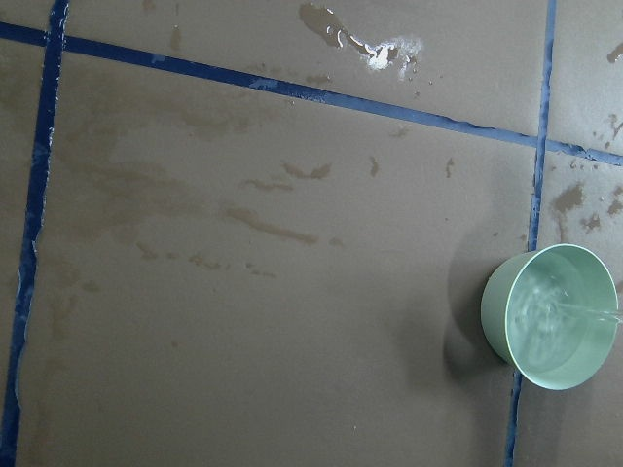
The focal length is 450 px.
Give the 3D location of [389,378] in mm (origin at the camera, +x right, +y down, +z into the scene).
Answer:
(63, 116, 369)

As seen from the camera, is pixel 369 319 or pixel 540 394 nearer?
pixel 369 319

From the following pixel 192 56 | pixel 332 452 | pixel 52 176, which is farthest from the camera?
pixel 332 452

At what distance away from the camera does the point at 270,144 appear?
0.334 meters

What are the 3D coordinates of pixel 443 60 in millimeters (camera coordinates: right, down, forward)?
(110, -147, 379)

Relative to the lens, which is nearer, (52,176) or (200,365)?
(52,176)

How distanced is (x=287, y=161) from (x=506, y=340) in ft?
0.714

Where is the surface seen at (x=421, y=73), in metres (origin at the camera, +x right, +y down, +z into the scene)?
(0.091, -0.134, 0.373)

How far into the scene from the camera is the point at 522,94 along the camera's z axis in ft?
1.329

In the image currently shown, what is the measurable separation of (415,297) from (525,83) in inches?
8.59

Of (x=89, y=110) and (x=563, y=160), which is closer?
(x=89, y=110)

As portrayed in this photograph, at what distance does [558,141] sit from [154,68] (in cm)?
35.4

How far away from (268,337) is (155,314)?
0.082 meters

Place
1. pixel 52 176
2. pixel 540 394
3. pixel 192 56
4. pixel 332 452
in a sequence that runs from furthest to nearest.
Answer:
pixel 540 394 → pixel 332 452 → pixel 192 56 → pixel 52 176

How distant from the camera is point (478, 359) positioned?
396 millimetres

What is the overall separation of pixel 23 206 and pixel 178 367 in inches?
5.71

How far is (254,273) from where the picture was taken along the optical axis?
332mm

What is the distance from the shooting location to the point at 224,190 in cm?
32.4

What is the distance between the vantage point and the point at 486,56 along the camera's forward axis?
0.392 meters

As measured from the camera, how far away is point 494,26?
395 millimetres

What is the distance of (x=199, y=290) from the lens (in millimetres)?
320

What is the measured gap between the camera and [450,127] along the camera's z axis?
382mm

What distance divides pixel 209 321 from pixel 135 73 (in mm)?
177
